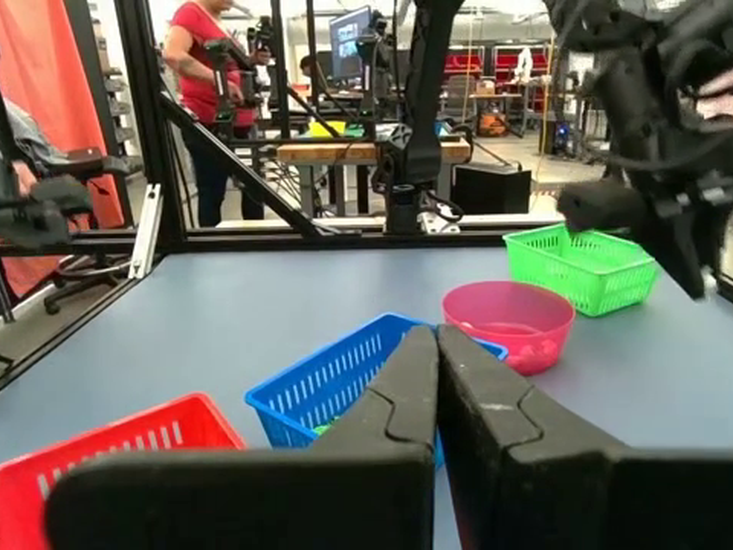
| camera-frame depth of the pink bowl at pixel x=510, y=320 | 49.9 centimetres |
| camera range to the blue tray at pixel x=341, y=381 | 37.6 centimetres |
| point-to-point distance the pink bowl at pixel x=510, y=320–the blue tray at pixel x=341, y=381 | 20.9 centimetres |
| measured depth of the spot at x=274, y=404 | 32.7 centimetres |
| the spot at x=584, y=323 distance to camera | 50.5 centimetres |
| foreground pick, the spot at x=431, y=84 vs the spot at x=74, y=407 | the spot at x=74, y=407 |
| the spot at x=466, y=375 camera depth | 8.0 centimetres |
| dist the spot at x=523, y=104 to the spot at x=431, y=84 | 388.7 centimetres |
